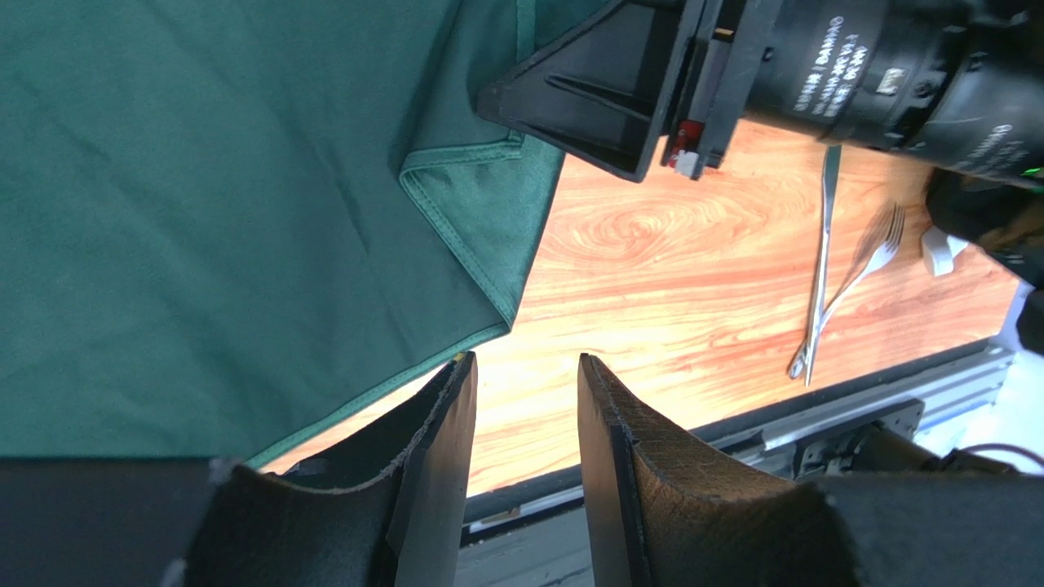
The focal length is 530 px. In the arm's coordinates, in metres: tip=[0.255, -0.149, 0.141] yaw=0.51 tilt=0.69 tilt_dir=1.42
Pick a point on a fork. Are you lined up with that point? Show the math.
Fork: at (880, 257)
Spot straight below the gripper: (405, 253)
Error right in the picture ≈ 0.405 m
Error up in the picture ≈ -0.047 m
Picture right, in the arm's axes = (cos(yaw), sin(yaw)) = (cos(0.51), sin(0.51)) = (0.873, 0.488)
Picture up, in the arm's axes = (-sin(yaw), cos(yaw)) = (-0.488, 0.873)
Move = error right × picture right + error up × picture up = 0.405 × (0.873, 0.488) + (-0.047) × (-0.488, 0.873) = (0.377, 0.157) m
Target = tip + move = (0.255, -0.149) + (0.377, 0.157) = (0.632, 0.008) m
Distance to move = √(0.377² + 0.157²) = 0.408 m
Lined up (within 0.02 m)? 0.408 ≥ 0.02, so no
